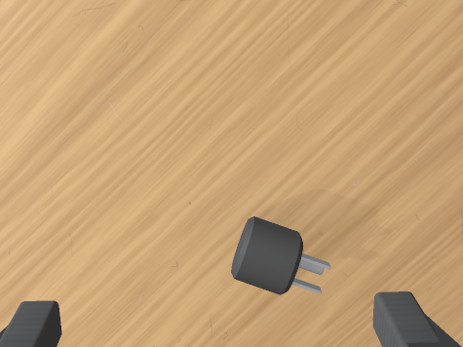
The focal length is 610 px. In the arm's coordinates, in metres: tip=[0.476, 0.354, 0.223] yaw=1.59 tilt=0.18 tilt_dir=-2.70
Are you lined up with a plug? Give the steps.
Plug: pixel (273, 257)
Spot straight below the gripper: (239, 173)
Offset right in the image ≈ 0.016 m
Offset up in the image ≈ -0.033 m
Image right, in the arm's axes = (cos(yaw), sin(yaw)) = (cos(1.59), sin(1.59)) = (-0.019, 1.000)
Image up, in the arm's axes = (-sin(yaw), cos(yaw)) = (-1.000, -0.019)
Move = offset right × image right + offset up × image up = 0.016 × (-0.019, 1.000) + (-0.033) × (-1.000, -0.019) = (0.033, 0.017) m
Goal = tip + move = (0.476, 0.354) + (0.033, 0.017) = (0.509, 0.371) m
Length of the move = √(0.033² + 0.017²) = 0.037 m
Lined up (within 0.02 m)? 0.037 ≥ 0.02, so no
